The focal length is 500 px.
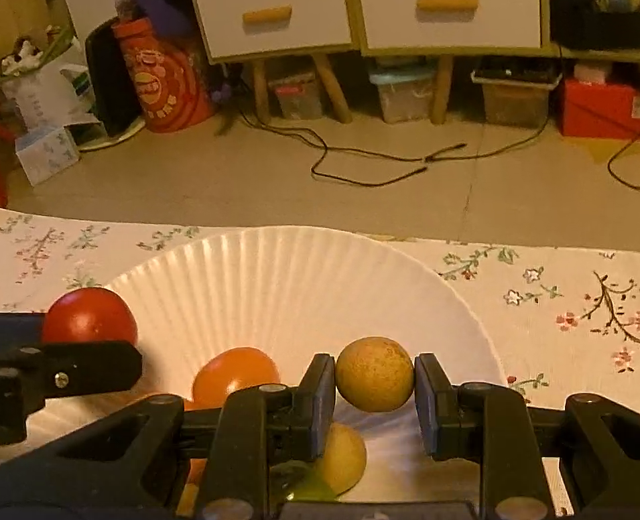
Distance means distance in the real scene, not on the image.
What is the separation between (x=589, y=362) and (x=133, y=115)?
145.9 centimetres

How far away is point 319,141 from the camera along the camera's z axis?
1.111 meters

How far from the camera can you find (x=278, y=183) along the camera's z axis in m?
1.016

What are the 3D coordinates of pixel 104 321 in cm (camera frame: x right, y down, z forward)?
(-8.1, 2.3, 17.5)

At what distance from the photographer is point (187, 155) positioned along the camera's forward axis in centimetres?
120.9

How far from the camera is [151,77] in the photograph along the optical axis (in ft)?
4.100

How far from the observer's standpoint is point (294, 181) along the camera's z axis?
1009 mm

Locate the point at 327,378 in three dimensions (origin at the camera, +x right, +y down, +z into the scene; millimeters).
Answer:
(2, 30, 123)

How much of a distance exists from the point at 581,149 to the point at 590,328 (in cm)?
84.0

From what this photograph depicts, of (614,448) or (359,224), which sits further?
(359,224)

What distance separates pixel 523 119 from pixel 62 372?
3.430 feet

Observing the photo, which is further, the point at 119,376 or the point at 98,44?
the point at 98,44

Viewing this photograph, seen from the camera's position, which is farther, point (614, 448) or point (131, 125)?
point (131, 125)

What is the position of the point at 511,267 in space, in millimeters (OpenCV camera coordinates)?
(97, 4, 241)

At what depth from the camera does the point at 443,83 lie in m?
1.000

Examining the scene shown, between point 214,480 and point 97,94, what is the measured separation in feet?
4.663

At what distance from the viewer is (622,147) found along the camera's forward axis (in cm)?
86.5

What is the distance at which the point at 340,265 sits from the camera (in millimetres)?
222

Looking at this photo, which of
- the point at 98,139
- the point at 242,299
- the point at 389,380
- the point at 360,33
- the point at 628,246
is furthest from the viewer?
the point at 98,139

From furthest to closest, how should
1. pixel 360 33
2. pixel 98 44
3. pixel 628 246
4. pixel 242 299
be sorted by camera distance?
1. pixel 98 44
2. pixel 360 33
3. pixel 628 246
4. pixel 242 299

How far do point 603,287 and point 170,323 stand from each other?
0.211 metres

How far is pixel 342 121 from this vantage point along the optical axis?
3.770ft
